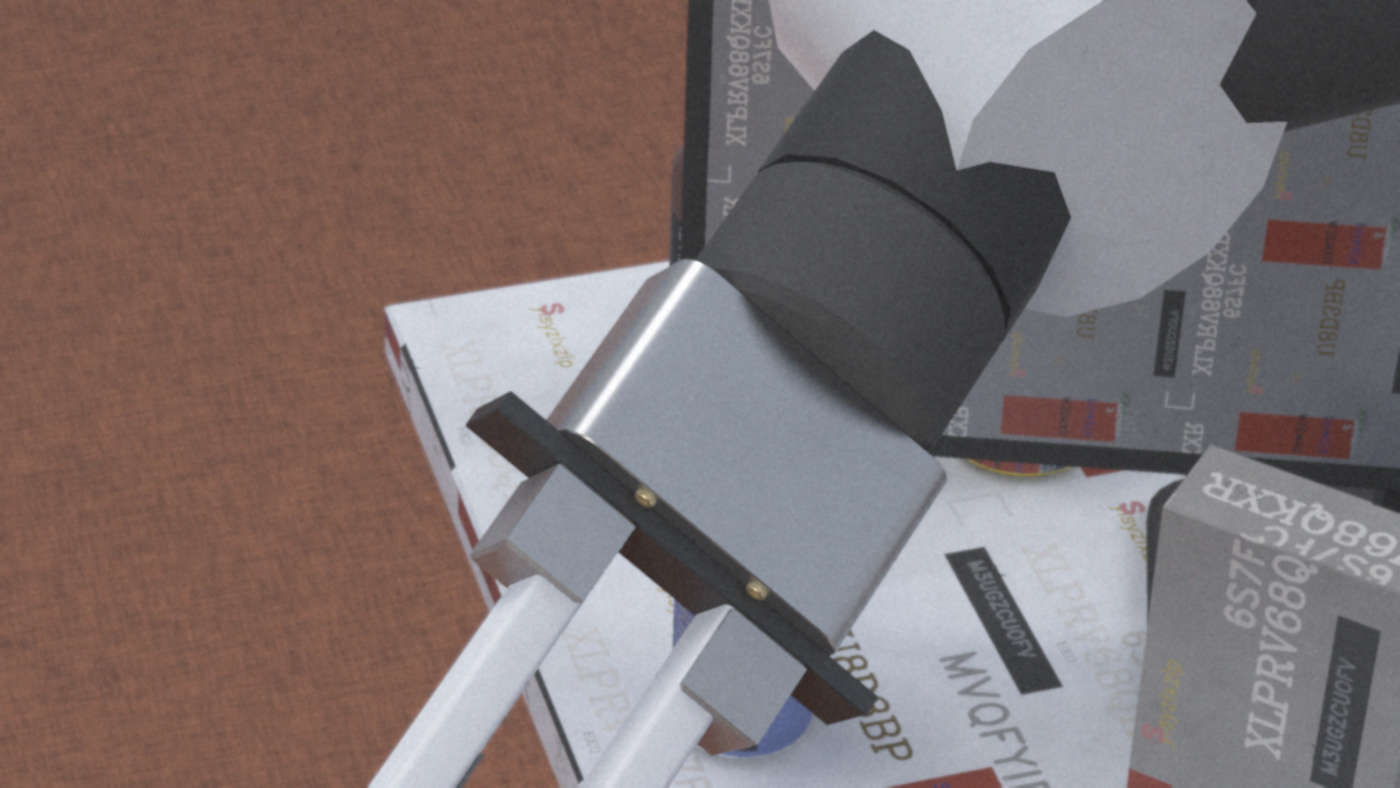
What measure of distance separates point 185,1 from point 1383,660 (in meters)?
2.41

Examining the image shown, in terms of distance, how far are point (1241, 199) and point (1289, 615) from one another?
363mm

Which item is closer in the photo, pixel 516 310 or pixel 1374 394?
pixel 1374 394

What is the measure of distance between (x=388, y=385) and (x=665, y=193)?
0.35 meters

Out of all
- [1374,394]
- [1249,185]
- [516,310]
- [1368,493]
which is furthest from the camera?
[516,310]

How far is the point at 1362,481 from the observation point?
1.45 metres

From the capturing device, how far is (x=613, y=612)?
150.7cm

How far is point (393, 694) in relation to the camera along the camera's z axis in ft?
9.25

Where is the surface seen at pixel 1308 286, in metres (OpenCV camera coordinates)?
(0.218, -0.039, 1.398)

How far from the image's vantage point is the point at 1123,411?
4.721 feet

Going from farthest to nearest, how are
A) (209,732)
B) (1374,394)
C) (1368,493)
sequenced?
(209,732) → (1368,493) → (1374,394)

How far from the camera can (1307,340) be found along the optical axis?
1.41 meters

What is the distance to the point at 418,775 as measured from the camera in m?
0.85

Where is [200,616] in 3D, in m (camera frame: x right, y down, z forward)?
(-0.369, 0.164, 2.882)

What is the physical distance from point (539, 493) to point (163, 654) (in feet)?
6.59

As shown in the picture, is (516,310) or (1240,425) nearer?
(1240,425)

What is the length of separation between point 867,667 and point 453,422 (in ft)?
0.72

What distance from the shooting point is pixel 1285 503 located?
1.30 meters

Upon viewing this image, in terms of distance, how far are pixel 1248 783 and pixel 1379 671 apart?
0.08 m

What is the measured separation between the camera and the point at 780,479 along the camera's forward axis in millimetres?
896

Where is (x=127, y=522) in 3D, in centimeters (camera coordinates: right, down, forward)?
(-43.5, 9.8, 296.4)

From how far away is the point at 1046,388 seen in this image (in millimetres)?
1435
